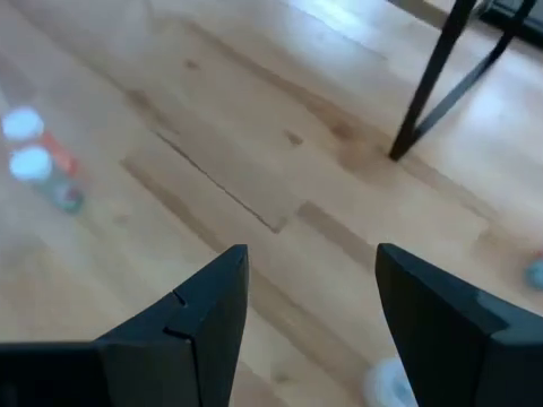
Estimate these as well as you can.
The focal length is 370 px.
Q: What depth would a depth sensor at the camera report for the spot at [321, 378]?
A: Relative to the camera, the spot at [321, 378] sits at a depth of 254mm.
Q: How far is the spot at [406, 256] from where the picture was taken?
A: From where the picture was taken, the spot at [406, 256] is about 93mm away.
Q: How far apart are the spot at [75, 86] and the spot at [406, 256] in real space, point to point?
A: The distance from the spot at [75, 86] to the spot at [406, 256] is 396mm.
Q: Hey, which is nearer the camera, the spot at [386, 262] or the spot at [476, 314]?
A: The spot at [386, 262] and the spot at [476, 314] differ in depth, and the closer of them is the spot at [476, 314].
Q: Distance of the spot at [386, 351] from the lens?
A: The z-distance from the camera to the spot at [386, 351] is 261mm.
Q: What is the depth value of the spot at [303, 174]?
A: The estimated depth of the spot at [303, 174] from the camera is 329mm.
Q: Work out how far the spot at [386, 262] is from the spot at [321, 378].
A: The spot at [321, 378] lies at a distance from the spot at [386, 262] of about 190mm.
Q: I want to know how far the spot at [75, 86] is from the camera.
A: The spot at [75, 86] has a depth from the camera of 382mm.
